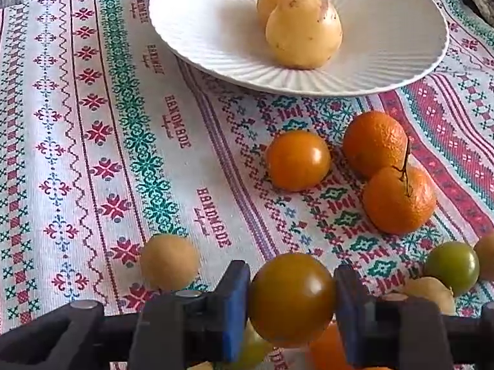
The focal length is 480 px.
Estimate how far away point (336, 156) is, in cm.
29.0
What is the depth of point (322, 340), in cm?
19.1
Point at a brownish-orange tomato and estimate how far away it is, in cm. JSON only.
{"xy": [291, 298], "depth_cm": 13.5}
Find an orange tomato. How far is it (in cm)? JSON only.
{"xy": [298, 159], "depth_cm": 25.5}
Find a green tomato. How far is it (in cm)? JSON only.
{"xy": [453, 266], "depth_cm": 22.1}
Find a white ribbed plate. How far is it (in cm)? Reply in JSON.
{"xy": [202, 14], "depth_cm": 33.6}
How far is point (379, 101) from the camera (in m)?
0.313
